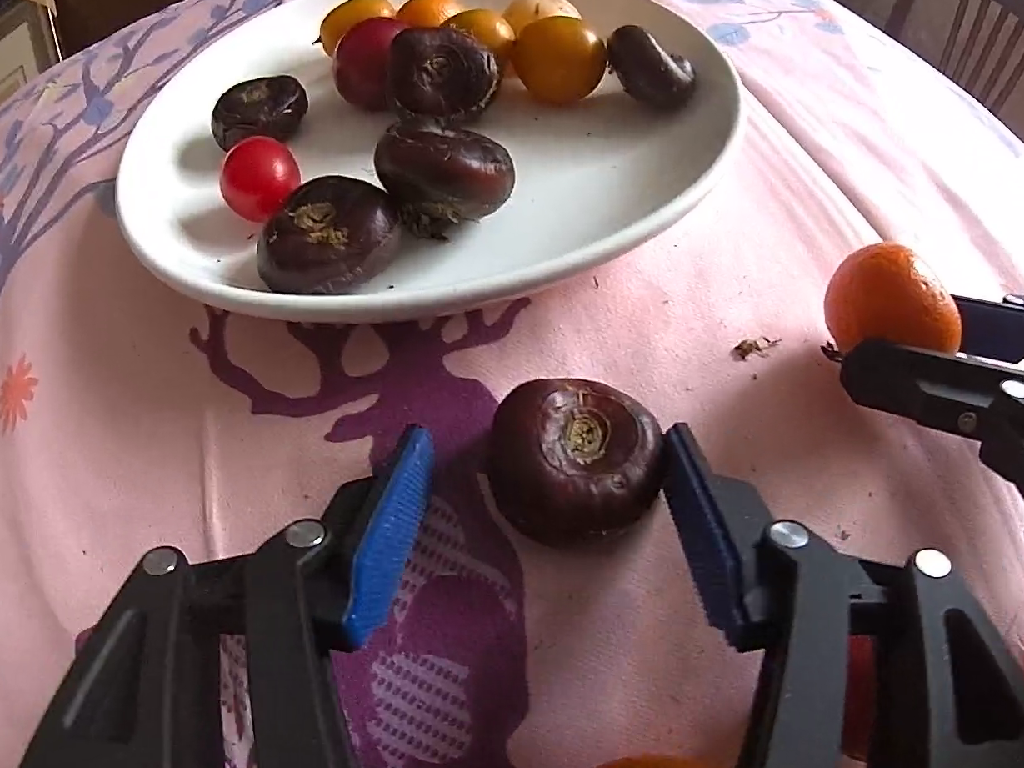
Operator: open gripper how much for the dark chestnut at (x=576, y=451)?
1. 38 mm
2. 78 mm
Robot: 1
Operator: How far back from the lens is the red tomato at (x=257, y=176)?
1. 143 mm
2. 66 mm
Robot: 1
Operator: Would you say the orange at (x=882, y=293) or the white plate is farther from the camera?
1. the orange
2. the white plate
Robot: 2
